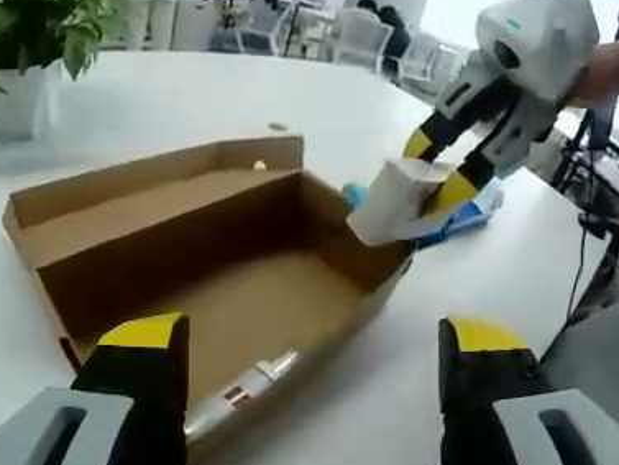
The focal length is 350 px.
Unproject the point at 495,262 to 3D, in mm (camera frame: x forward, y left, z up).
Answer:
(486, -286, -55)

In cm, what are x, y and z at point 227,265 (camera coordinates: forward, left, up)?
(36.1, 8.6, -3.6)

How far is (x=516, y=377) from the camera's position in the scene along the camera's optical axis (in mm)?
75

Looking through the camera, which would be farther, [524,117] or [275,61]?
[275,61]

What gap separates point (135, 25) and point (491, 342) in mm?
3002

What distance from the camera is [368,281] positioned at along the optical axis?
1.220 feet

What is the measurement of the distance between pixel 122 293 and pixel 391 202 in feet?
0.756

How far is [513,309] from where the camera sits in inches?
16.14

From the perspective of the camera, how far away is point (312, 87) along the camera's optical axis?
3.080ft

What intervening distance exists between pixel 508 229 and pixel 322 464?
528 millimetres

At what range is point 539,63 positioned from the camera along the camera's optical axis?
0.529ft

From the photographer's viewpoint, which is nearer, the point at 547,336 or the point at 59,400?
the point at 59,400

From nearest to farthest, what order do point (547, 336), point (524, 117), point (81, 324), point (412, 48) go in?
point (524, 117), point (81, 324), point (547, 336), point (412, 48)

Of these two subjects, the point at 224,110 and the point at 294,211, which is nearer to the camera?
the point at 294,211

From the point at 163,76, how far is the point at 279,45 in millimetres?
2623

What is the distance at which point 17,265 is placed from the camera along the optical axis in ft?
0.878

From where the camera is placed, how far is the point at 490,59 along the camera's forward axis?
211mm

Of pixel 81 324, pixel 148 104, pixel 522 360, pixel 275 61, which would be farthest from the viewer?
pixel 275 61

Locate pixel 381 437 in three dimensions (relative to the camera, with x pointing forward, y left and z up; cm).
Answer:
(25.6, -6.0, -17.8)

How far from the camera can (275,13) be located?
2577mm

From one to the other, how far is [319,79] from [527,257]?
82.0cm

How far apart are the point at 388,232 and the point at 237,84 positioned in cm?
71.6

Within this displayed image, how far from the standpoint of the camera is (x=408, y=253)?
0.327 meters
